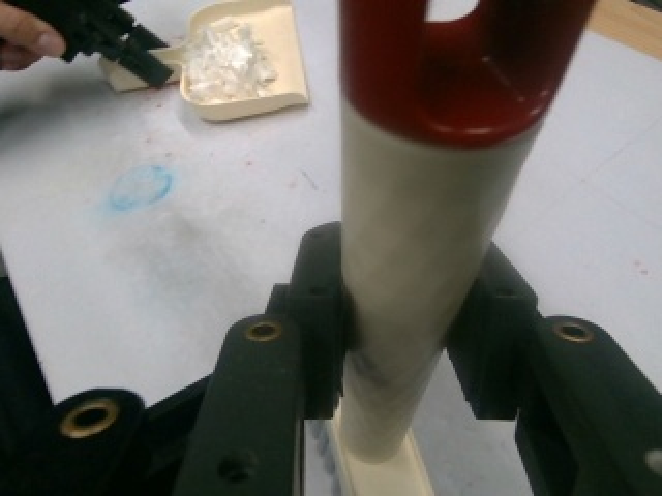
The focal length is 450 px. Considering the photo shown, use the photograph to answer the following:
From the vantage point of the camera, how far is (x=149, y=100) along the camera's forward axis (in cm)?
41.6

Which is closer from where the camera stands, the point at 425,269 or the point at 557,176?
the point at 425,269

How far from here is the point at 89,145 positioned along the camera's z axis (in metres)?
0.390

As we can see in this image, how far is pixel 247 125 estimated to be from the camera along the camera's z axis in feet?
1.237

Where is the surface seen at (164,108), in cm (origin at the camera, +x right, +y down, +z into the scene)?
(-14.7, -12.4, 40.5)

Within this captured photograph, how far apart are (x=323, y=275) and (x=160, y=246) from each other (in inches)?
10.17

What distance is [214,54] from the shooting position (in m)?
0.398

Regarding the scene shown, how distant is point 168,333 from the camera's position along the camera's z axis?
0.275 meters

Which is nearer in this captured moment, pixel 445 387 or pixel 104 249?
pixel 445 387

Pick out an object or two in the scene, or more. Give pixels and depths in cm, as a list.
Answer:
- dustpan [259, 71]: 39.5 cm

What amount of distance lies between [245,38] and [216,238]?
0.210 m

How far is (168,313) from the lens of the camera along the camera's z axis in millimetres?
283

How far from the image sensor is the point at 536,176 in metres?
0.304

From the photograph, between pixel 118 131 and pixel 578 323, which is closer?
pixel 578 323

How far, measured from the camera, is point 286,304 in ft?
0.260

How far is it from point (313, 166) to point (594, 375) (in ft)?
0.964

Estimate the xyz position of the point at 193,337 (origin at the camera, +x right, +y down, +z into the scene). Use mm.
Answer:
(-81, 53, 271)

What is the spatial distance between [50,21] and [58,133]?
3.67 inches
